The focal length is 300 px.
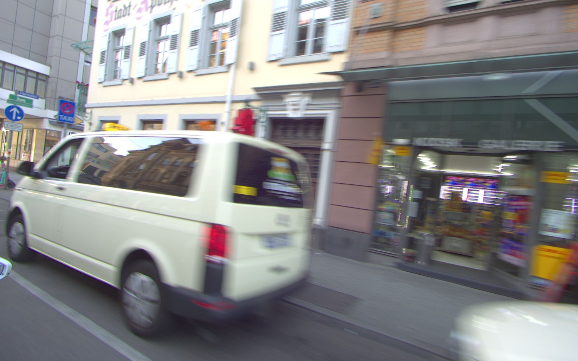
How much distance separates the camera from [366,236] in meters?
6.37

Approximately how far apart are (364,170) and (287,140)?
244 centimetres

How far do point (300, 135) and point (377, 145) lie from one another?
251cm

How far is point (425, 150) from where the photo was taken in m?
6.24

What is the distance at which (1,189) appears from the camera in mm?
11515

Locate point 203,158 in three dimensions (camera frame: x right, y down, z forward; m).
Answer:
(-0.78, -0.26, 2.65)

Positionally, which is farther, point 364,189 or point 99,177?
point 364,189

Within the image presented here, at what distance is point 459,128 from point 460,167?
6.12 metres

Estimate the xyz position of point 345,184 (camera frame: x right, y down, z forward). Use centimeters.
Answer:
(125, -9, 670)

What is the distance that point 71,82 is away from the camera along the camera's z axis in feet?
78.1

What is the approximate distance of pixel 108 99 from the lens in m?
12.4

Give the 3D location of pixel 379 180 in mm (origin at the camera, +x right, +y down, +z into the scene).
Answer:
(1908, -169, 6375)

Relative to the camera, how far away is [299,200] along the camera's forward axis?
3560 mm

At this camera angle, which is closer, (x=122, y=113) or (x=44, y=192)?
(x=44, y=192)

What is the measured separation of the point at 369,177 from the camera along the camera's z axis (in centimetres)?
641

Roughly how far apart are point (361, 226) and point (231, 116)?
499 centimetres

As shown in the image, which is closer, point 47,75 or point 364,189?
point 364,189

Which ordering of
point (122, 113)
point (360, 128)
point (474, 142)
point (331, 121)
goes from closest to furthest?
point (474, 142)
point (360, 128)
point (331, 121)
point (122, 113)

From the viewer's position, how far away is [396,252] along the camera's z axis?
6.37m

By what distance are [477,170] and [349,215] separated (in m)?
7.33

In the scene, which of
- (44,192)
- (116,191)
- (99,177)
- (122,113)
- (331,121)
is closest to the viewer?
(116,191)

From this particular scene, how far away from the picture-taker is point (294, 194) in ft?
11.4

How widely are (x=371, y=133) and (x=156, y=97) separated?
812 cm
